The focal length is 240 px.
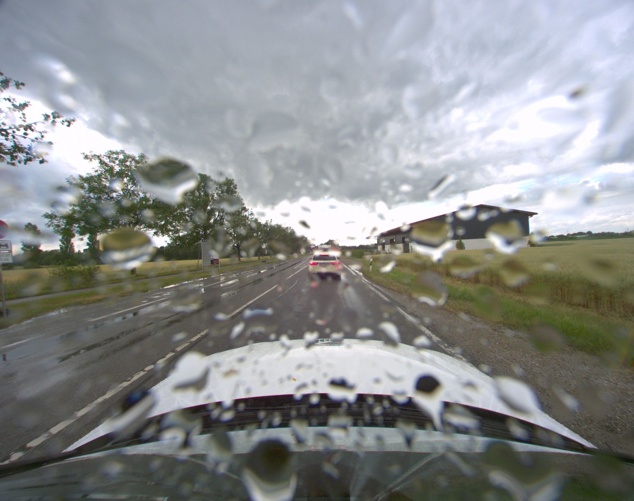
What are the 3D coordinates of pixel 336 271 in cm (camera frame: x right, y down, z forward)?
(79, 117, 1257)

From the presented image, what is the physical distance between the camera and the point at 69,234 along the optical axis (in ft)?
54.5

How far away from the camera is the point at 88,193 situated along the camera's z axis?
20.5m

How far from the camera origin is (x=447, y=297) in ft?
23.2

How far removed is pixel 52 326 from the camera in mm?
5909

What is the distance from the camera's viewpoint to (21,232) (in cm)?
730

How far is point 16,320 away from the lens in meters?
6.83

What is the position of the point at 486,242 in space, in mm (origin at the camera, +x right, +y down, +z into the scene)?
(37037, -1509, 53118)

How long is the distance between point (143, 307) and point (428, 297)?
8892 millimetres

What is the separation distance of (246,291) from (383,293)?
5236 millimetres

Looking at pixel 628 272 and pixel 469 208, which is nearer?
pixel 628 272

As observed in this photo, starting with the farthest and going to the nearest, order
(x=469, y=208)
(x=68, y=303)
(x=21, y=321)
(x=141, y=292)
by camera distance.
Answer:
(x=469, y=208) → (x=141, y=292) → (x=68, y=303) → (x=21, y=321)

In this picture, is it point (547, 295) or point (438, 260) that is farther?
point (438, 260)

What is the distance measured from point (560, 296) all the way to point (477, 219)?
54.5m

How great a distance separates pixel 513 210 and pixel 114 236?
230 ft

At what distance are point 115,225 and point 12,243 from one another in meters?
15.7

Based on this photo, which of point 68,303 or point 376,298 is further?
point 68,303

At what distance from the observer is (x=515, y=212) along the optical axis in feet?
174

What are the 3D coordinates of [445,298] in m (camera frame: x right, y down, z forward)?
(3.54, 1.39, 6.78)

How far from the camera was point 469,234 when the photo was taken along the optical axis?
53.1 m

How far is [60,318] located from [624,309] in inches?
583

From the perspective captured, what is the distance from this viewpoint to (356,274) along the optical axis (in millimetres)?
14428

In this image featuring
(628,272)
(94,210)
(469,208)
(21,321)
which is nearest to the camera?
(628,272)
